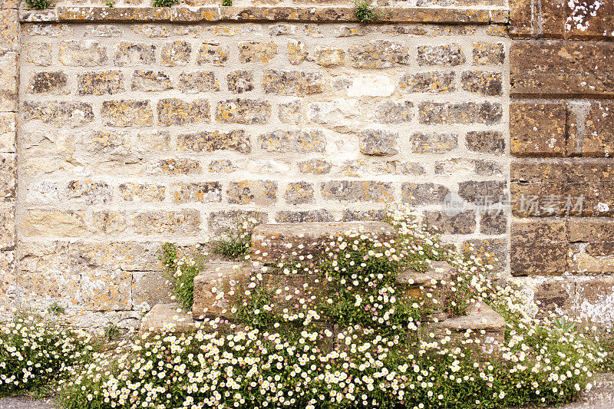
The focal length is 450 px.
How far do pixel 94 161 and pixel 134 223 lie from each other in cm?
54

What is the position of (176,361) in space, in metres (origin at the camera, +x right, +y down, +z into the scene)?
(-0.71, 0.85, 2.47)

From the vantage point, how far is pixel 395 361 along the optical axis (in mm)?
2502

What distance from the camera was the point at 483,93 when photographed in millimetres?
3369

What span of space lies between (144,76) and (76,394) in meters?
2.14

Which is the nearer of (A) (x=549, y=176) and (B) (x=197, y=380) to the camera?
(B) (x=197, y=380)

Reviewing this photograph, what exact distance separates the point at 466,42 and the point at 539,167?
1.07m

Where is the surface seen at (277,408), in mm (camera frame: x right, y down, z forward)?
(-158, 1089, 2426)

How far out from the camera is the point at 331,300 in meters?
2.56

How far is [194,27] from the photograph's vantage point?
10.9ft

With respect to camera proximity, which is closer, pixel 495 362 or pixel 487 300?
pixel 495 362

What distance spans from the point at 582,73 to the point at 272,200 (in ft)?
8.08

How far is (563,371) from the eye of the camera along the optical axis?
2.56 meters

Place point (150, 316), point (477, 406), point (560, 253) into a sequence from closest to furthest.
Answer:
1. point (477, 406)
2. point (150, 316)
3. point (560, 253)

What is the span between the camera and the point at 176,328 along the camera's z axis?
8.93 feet

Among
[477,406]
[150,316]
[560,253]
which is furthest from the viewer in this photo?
[560,253]

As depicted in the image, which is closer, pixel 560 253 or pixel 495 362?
pixel 495 362

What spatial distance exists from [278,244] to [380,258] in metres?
0.61

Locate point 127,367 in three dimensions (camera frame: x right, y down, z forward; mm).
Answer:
(-1033, 934, 2609)

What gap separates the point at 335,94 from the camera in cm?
336

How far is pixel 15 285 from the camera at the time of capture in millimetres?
3250

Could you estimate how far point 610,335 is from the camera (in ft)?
11.0

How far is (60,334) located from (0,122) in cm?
156
